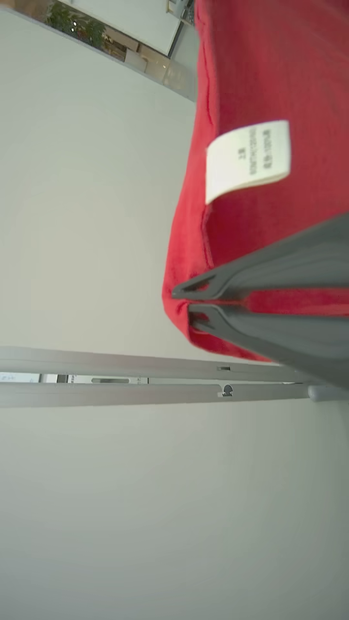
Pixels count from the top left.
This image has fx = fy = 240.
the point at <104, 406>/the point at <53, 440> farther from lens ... point at <104, 406>
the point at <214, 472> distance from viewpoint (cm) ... 40.4
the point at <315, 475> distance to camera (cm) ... 49.5
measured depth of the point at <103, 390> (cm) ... 36.9
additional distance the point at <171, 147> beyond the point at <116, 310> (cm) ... 25.8
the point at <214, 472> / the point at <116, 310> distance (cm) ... 33.5
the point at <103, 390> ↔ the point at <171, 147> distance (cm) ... 69.9
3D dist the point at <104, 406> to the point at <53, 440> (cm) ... 8.1
